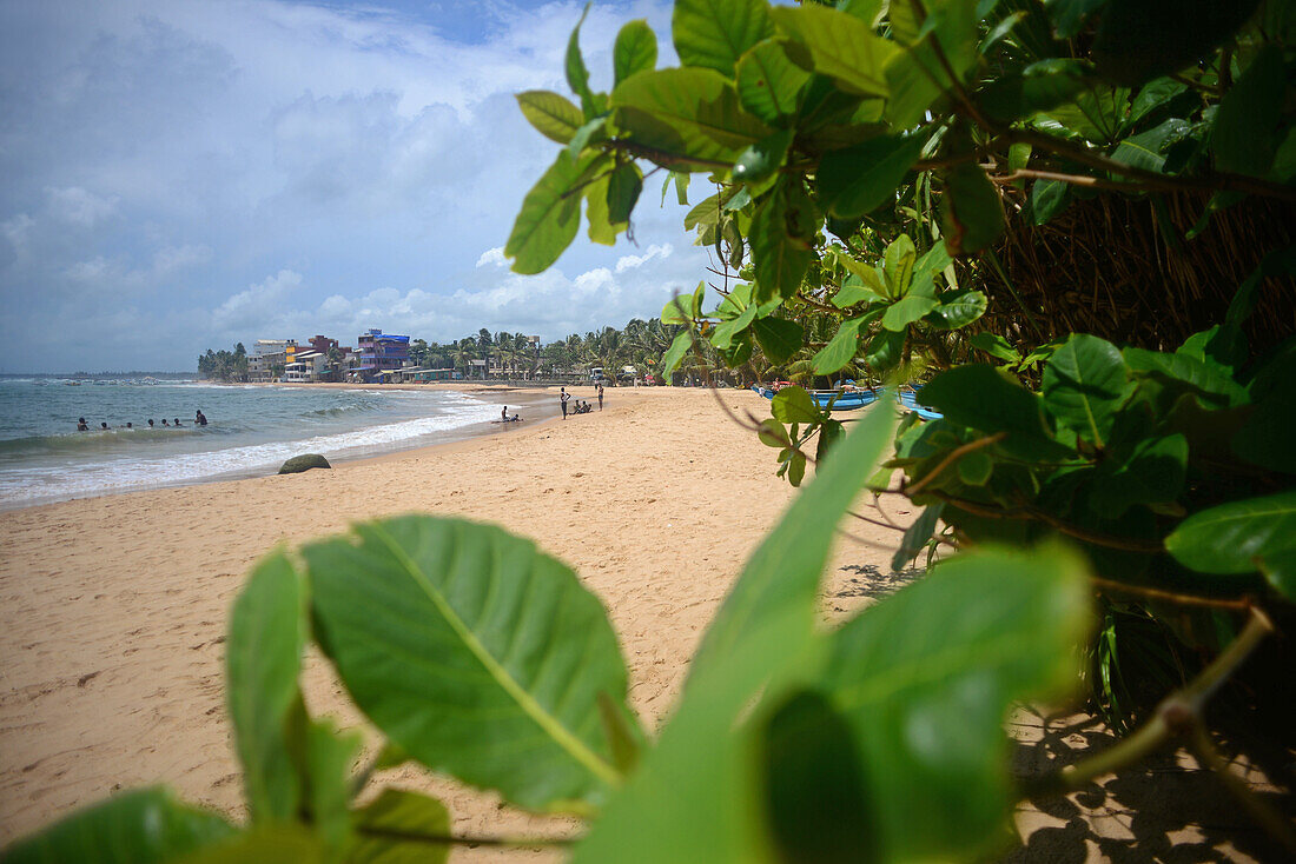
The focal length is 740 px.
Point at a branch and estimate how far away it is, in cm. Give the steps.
Pixel: (1164, 719)
Edges: (1032, 795), (1273, 629)
Apparent span = sqrt((1273 - 1032)**2 + (795 - 629)**2) = 293 px
Real span ~ 22.0 cm
Distance from the camera = focal length * real span / apparent span = 740 * 22.0 / 293 = 55.6 cm
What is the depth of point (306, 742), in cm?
57.4
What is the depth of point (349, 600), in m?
0.60
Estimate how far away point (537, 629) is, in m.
0.61
